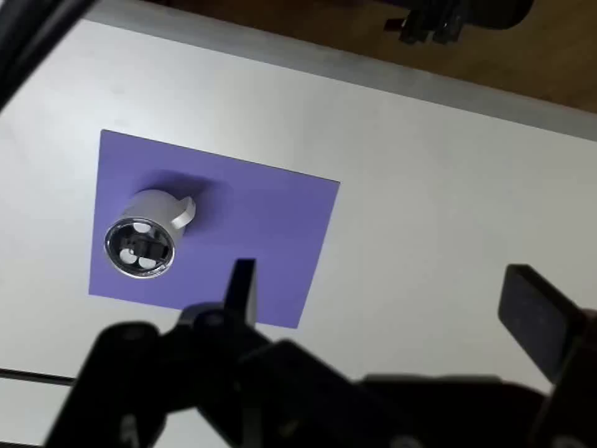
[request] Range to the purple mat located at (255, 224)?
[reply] ~66.0 cm
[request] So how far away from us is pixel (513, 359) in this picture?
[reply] ~80.9 cm
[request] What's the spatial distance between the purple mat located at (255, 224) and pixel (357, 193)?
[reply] ~15.2 cm
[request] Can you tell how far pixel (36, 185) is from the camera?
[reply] ~61.5 cm
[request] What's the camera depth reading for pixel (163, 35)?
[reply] ~54.5 cm
